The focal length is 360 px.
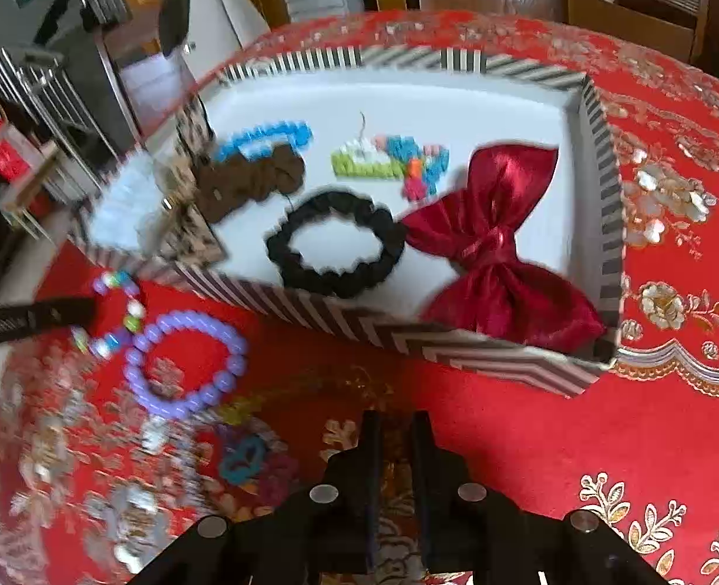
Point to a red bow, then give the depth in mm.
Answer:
(496,260), 134 mm

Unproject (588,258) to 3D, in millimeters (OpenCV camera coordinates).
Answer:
(102, -18, 139)

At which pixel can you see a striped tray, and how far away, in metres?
(325,307), 0.127 metres

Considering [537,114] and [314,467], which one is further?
[537,114]

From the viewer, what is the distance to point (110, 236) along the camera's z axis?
0.185m

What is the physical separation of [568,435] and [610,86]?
1.087ft

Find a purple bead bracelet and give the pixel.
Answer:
(187,363)

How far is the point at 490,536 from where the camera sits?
0.178ft

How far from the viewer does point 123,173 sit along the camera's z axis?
199 millimetres

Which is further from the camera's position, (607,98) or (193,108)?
(607,98)

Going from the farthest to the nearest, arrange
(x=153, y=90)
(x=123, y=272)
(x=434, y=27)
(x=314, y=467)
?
(x=153, y=90)
(x=434, y=27)
(x=123, y=272)
(x=314, y=467)

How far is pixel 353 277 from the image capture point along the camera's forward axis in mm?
159

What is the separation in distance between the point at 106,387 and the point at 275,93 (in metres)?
0.284

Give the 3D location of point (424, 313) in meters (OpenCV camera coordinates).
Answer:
(0.025, 0.008, 0.141)

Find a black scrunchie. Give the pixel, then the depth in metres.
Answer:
(334, 254), 0.177 metres

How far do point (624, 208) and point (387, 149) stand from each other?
13.6 centimetres

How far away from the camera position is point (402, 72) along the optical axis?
9.98 inches

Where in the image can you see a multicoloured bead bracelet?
(117, 313)

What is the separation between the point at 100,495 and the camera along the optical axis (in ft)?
0.441

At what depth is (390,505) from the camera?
11.5 centimetres

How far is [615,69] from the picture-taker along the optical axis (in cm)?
27.0

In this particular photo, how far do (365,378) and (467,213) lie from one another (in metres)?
0.085
